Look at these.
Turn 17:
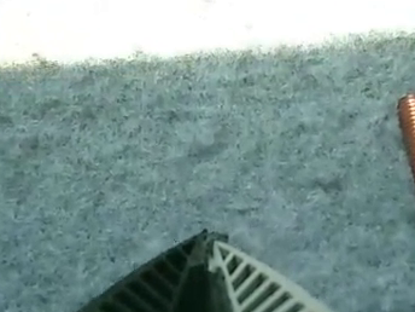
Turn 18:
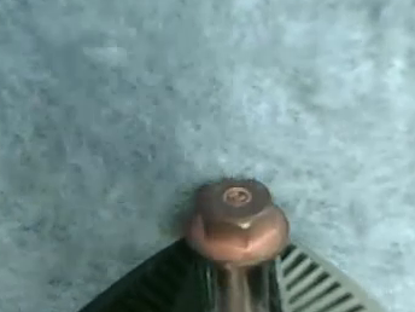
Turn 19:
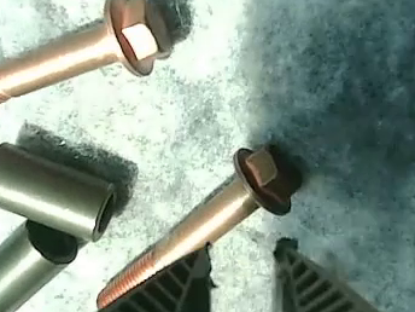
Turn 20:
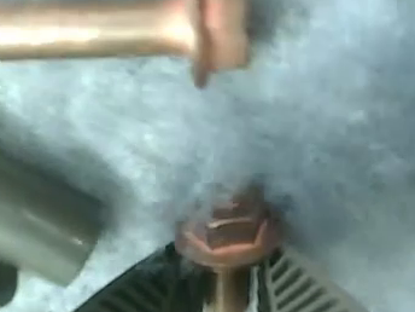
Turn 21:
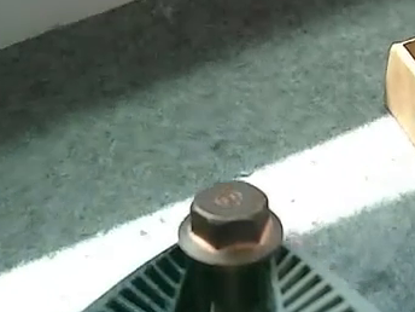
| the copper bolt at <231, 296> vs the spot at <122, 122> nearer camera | the copper bolt at <231, 296> |
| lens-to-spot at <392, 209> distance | 32.3 centimetres |
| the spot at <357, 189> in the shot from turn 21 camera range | 33.5 centimetres |
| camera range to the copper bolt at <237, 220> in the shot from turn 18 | 10.8 centimetres |
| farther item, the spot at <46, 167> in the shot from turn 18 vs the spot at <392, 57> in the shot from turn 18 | the spot at <46, 167> in the shot from turn 18 |
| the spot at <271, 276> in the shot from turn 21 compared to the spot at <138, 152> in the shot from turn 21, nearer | the spot at <271, 276> in the shot from turn 21 |
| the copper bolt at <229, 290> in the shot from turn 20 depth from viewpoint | 11.4 centimetres |
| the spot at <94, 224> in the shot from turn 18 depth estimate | 12.7 centimetres |
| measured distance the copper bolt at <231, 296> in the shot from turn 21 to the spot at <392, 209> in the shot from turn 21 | 23.1 centimetres |
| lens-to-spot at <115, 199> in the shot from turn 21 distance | 35.4 centimetres |
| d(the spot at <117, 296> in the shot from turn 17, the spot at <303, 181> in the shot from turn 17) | 8.4 centimetres |
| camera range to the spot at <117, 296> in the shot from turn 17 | 10.6 centimetres |
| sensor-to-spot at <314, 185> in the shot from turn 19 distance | 14.7 centimetres |
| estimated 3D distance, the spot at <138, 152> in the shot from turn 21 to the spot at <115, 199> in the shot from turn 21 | 4.0 centimetres |
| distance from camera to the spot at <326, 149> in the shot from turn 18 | 10.8 centimetres |
